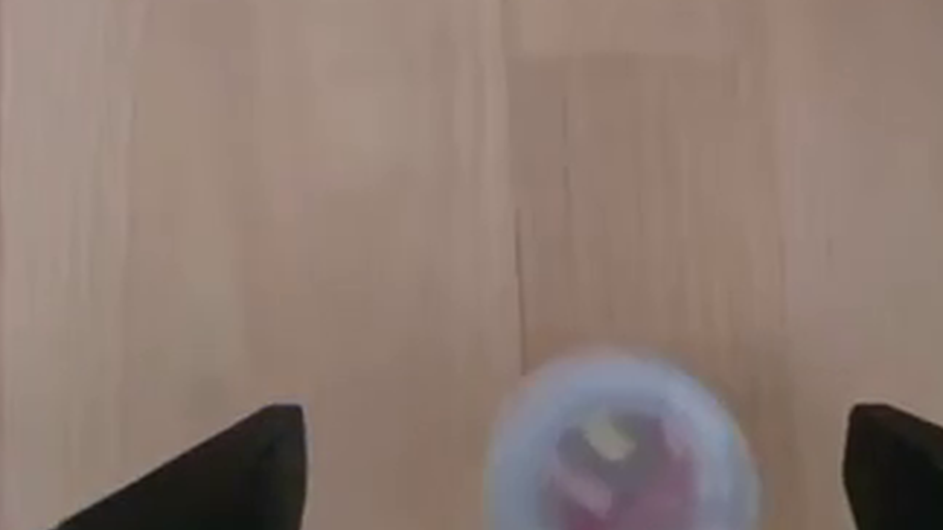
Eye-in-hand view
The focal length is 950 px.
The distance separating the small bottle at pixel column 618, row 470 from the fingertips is 3 millimeters.
